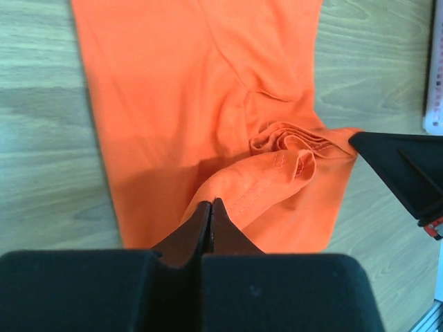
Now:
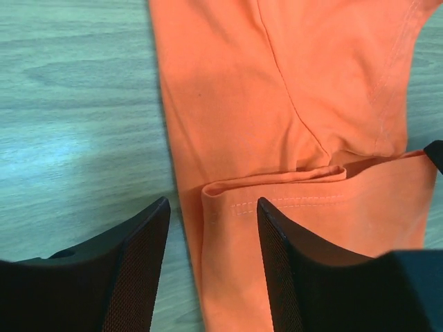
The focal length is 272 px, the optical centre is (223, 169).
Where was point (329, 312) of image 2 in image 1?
on the gripper
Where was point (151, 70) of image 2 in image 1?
out of view
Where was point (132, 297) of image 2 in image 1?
on the gripper
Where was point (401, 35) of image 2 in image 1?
out of view
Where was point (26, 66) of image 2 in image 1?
out of view
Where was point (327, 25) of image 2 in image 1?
out of view
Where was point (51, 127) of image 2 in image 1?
out of view
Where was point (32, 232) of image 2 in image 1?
out of view
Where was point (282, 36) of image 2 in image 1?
out of view
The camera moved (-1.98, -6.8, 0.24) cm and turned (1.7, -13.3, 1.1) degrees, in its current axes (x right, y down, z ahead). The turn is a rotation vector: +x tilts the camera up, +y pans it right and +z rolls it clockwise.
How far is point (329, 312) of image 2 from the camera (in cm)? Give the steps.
Match in image 1: it moves with the camera, so can't triangulate
Depth by eye ~ 5.7 cm
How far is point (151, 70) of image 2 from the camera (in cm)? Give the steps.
Match in image 1: out of view, so can't triangulate
Depth by eye ~ 16.2 cm
